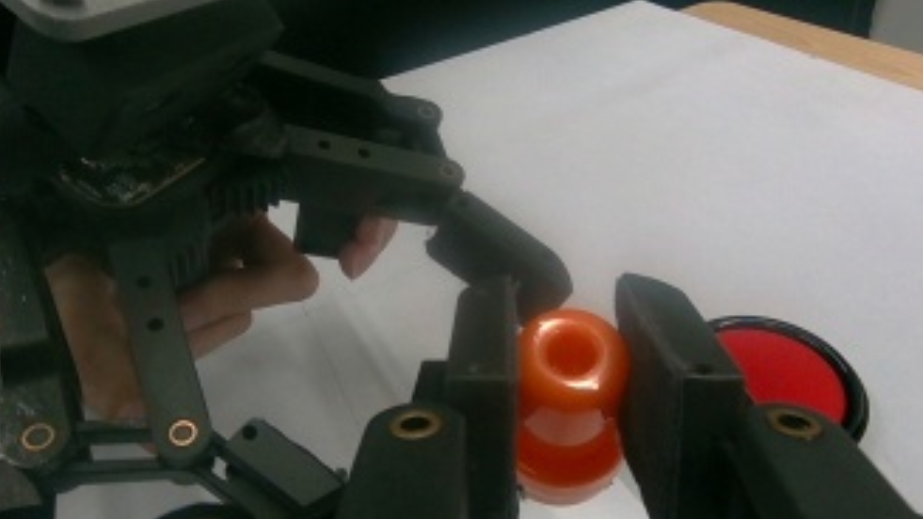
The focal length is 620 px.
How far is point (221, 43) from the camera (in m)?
0.113
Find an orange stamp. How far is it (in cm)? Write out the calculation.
Pixel: (571, 401)
Opposite edges: (569, 504), (575, 312)
Apparent size = √((575 - 569)² + (504 - 312)²) = 192 px
Physical size ≈ 3.0 cm
Distance = focal length × physical size / apparent size = 620 × 3.0 / 192 = 9.7 cm
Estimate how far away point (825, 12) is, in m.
1.151
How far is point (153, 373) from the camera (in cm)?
11.5
